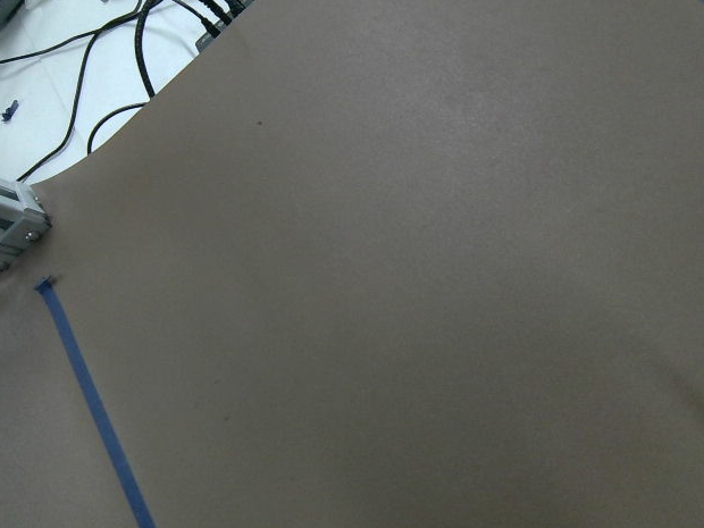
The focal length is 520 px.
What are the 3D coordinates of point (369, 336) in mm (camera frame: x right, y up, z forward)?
(9, -38, 272)

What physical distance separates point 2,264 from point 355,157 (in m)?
0.26

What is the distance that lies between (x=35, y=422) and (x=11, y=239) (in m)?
0.12

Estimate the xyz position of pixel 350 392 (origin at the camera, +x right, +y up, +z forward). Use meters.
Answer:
(-0.001, -0.066, 0.269)

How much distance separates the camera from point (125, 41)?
1.779 ft

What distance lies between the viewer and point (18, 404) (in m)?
0.34

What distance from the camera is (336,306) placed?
0.927 ft

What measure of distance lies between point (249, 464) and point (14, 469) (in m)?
0.17

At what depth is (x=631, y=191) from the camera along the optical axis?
0.804 feet

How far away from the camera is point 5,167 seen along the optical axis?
567 millimetres

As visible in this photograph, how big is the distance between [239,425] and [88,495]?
108 mm

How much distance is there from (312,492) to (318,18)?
0.28m

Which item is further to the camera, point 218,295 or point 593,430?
point 218,295

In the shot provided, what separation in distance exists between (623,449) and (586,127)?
150 mm

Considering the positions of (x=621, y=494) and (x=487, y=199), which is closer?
(x=621, y=494)

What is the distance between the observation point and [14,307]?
365 millimetres

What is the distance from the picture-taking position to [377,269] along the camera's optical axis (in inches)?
10.99

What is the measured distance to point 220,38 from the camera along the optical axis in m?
0.35

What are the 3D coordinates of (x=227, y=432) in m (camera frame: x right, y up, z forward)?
(-0.068, -0.092, 0.288)

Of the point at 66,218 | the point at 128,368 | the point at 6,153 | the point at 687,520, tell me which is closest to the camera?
the point at 687,520

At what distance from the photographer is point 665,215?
0.24 meters

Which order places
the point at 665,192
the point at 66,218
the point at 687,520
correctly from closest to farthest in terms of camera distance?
the point at 687,520 < the point at 665,192 < the point at 66,218

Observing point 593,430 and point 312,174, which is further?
point 312,174
